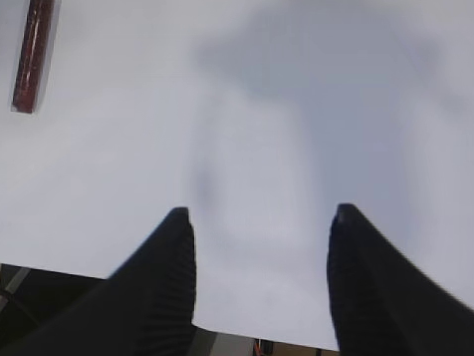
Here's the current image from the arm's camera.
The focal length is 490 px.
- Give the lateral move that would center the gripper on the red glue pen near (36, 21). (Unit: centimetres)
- Left by 15.5 centimetres
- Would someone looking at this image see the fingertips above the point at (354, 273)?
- Yes
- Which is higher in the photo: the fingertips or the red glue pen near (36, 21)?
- The red glue pen near (36, 21)
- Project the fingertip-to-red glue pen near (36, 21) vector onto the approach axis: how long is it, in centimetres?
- 25.4 centimetres
